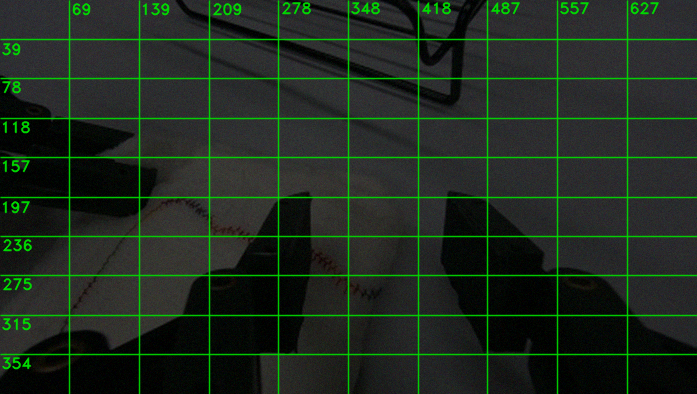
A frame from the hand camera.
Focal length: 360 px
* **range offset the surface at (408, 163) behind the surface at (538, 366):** 0.077 m
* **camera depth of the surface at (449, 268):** 0.096 m
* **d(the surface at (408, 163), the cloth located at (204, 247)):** 0.082 m
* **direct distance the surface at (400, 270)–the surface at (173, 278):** 0.071 m
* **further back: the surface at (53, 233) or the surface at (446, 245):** The surface at (53, 233)
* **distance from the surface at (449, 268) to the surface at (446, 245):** 0.006 m
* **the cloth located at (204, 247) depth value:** 0.110 m
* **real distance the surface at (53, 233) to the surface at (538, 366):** 0.198 m
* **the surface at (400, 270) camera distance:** 0.123 m
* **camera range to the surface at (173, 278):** 0.104 m
